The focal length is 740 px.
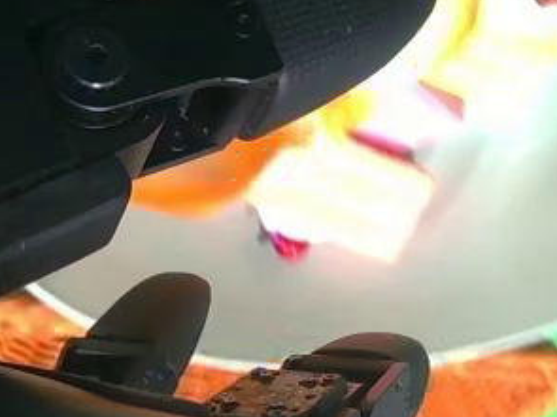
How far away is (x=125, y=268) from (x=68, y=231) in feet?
0.51

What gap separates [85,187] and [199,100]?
0.069 ft

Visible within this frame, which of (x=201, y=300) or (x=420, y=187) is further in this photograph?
(x=420, y=187)

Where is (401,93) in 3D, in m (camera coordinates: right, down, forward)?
(0.039, -0.036, 0.237)

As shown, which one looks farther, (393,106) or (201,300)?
(393,106)

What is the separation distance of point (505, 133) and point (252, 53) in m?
0.20

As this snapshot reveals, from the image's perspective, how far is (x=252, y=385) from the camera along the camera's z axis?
116mm

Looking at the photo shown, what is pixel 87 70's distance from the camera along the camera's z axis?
0.254 feet

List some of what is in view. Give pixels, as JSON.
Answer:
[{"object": "bread", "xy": [210, 178]}]

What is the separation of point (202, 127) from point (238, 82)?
0.036ft

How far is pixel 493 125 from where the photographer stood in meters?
0.27

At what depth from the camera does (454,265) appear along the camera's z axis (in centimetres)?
28.1

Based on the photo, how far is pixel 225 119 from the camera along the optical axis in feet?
0.31

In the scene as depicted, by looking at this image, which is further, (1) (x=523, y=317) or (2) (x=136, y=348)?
(1) (x=523, y=317)

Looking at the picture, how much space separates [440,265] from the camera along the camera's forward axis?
0.28 meters

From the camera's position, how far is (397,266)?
0.940ft

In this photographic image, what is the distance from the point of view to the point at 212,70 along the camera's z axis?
0.282ft

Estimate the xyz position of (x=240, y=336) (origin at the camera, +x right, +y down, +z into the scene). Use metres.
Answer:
(-0.013, 0.045, 0.253)
